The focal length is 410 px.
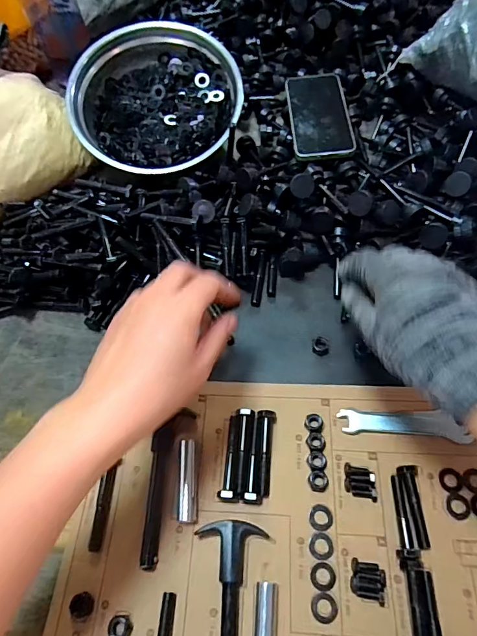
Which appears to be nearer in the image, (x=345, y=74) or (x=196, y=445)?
(x=196, y=445)

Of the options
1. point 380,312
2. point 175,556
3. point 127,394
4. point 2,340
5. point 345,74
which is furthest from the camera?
point 345,74

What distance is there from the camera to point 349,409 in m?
0.379

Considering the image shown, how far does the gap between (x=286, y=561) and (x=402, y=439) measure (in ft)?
0.467

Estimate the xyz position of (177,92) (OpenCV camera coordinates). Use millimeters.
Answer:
(-81, -304, 554)

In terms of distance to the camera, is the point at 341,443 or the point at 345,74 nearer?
the point at 341,443

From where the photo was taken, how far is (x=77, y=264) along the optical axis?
16.60 inches

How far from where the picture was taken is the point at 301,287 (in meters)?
0.460

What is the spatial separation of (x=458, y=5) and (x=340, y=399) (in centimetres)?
49.0

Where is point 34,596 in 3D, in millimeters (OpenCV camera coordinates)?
(-160, 219, 323)

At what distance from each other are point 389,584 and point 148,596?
0.185m

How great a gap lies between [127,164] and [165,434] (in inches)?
13.37

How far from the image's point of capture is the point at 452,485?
0.345 m

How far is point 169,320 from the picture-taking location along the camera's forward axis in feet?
0.914

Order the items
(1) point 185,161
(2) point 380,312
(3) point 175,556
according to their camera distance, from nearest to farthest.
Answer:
(2) point 380,312 < (3) point 175,556 < (1) point 185,161

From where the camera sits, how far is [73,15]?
0.598 meters

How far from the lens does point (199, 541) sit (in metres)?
0.335

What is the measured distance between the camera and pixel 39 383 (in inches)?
16.16

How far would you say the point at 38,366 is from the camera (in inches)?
16.38

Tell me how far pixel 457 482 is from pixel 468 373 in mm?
143

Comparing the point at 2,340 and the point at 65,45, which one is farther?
the point at 65,45

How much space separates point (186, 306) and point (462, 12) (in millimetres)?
495

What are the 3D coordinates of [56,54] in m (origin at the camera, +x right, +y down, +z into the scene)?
(-0.269, -0.391, 0.610)
